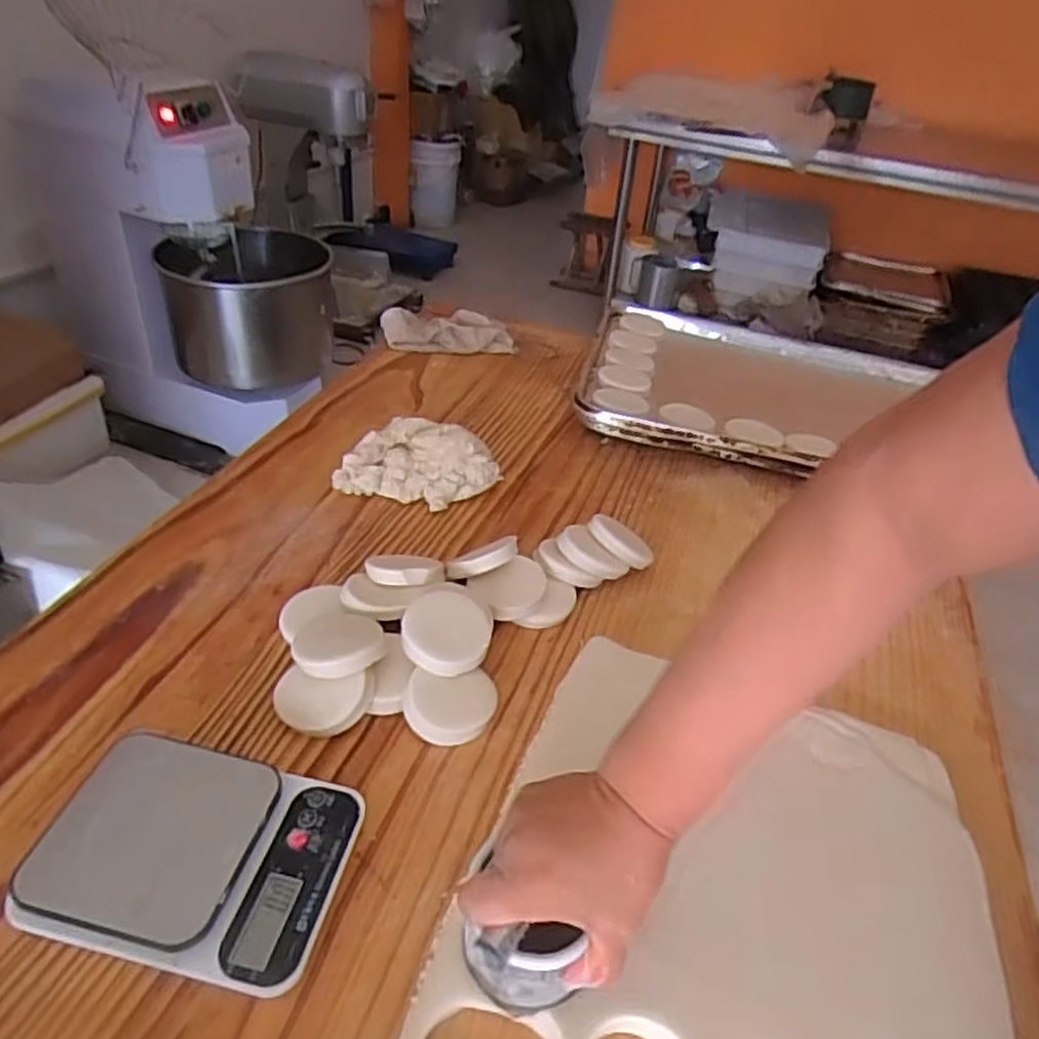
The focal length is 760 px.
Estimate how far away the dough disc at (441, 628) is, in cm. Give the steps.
Edge pixels: (401, 633), (492, 633)
True size: about 8.0 cm
Apparent size = 492 - 401 = 91 px
Depth = focal length * true size / apparent size = 760 * 8.0 / 91 = 66.8 cm
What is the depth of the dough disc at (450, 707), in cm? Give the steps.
Edge pixels: (402, 707), (497, 707)
True size: about 7.9 cm
Apparent size = 497 - 402 = 95 px
Depth = focal length * true size / apparent size = 760 * 7.9 / 95 = 63.2 cm
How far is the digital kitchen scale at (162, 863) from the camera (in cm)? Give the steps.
Edge pixels: (45, 829), (329, 909)
True size: about 19.2 cm
Apparent size = sqrt((329 - 45)^2 + (909 - 829)^2) = 295 px
Depth = focal length * true size / apparent size = 760 * 19.2 / 295 = 49.5 cm
